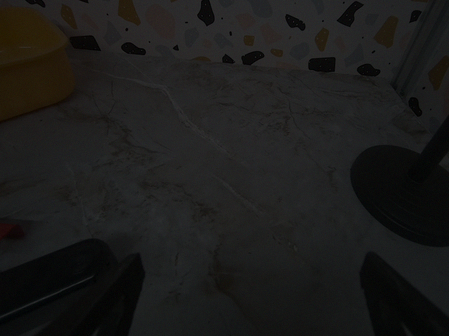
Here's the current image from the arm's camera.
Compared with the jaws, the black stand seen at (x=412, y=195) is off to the right.
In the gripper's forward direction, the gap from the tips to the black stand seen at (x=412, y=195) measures 11.3 cm.
